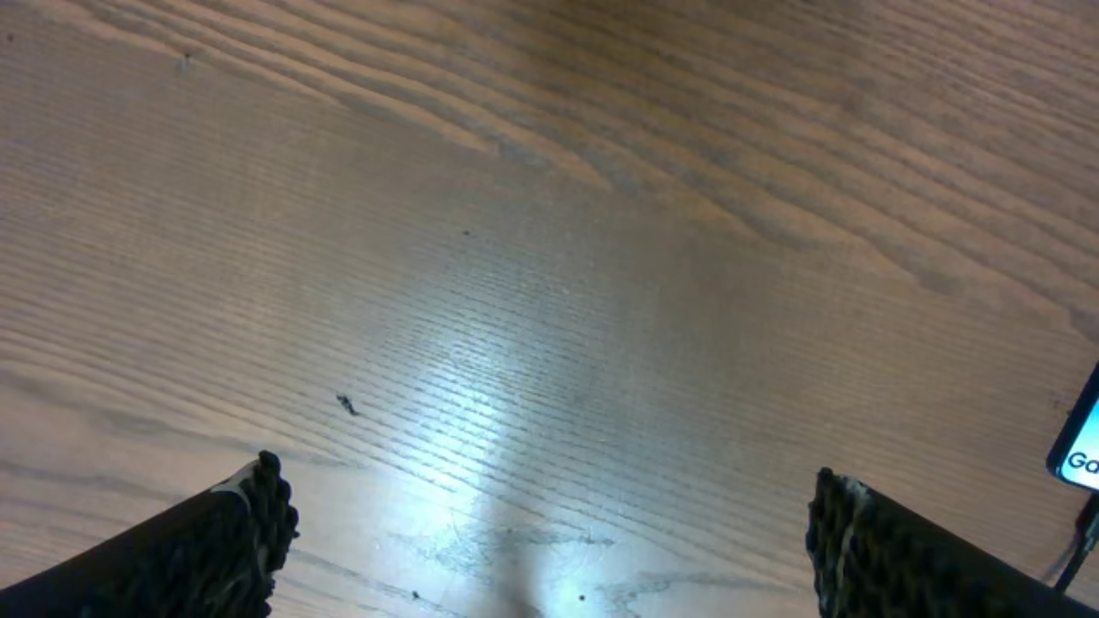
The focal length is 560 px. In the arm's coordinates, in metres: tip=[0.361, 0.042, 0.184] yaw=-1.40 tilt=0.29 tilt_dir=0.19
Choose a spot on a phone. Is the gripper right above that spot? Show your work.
Phone: pixel (1074, 455)
Going straight down, the gripper lands at: (553, 313)
Error right in the image ≈ 0.273 m
Error up in the image ≈ -0.070 m
Image right, in the arm's axes = (cos(yaw), sin(yaw)) = (cos(-1.40), sin(-1.40)) = (0.170, -0.985)
Image up, in the arm's axes = (-sin(yaw), cos(yaw)) = (0.985, 0.170)
Move = error right * image right + error up * image up = 0.273 * (0.170, -0.985) + (-0.070) * (0.985, 0.170) = (-0.023, -0.281) m
Goal = tip + move = (0.361, 0.042) + (-0.023, -0.281) = (0.338, -0.239) m
Length of the move = sqrt((-0.023)^2 + (-0.281)^2) = 0.282 m
Lined up (within 0.02 m)? 0.282 >= 0.02, so no
